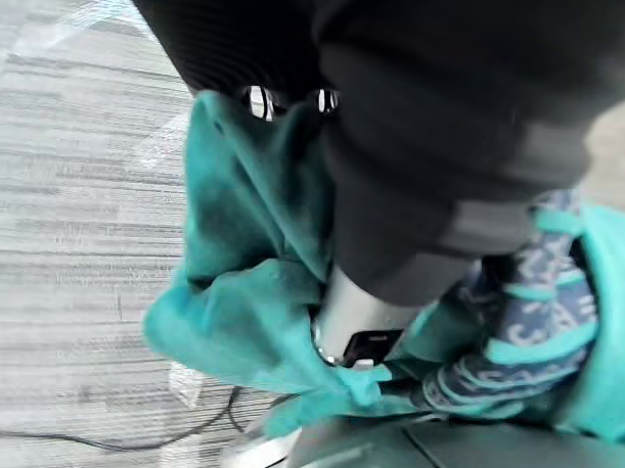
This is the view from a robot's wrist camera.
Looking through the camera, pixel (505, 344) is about 0.086 meters away.
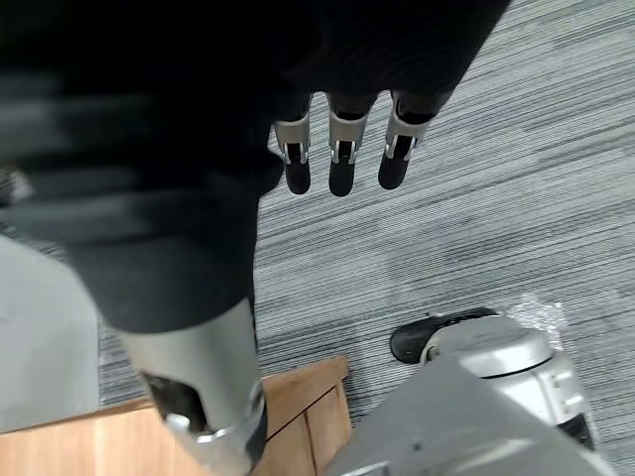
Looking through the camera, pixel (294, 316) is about 0.688 meters away.
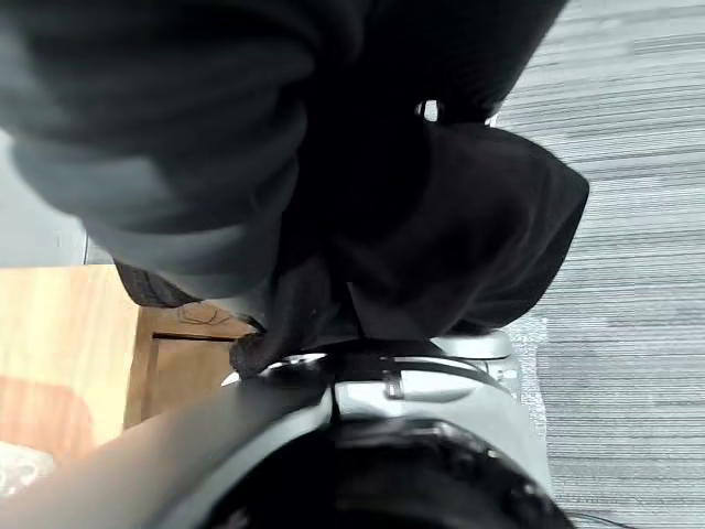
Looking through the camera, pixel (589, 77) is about 0.685 meters away.
